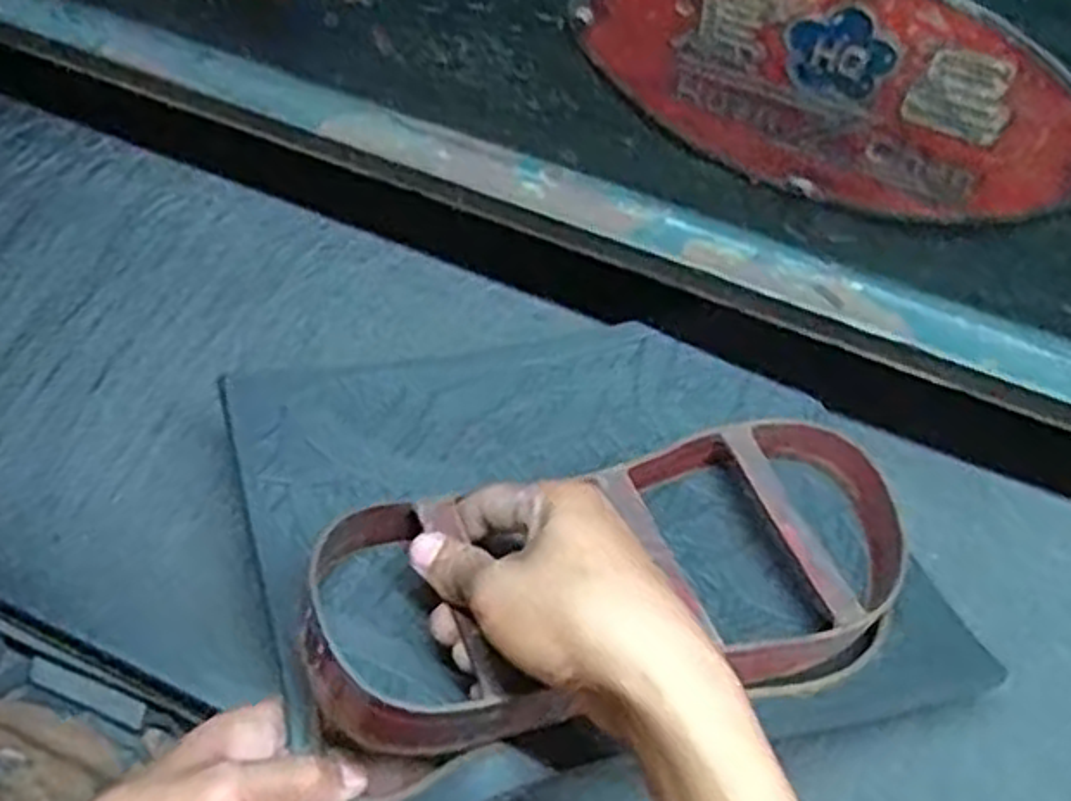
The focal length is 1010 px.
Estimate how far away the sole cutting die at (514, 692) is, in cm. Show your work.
Edge pixels: (302, 652), (900, 522)
Actual span ~ 27.8 cm
Apparent span = sqrt((900 - 302)**2 + (652 - 522)**2) = 612 px
Distance = focal length * actual span / apparent span = 1010 * 27.8 / 612 = 45.9 cm
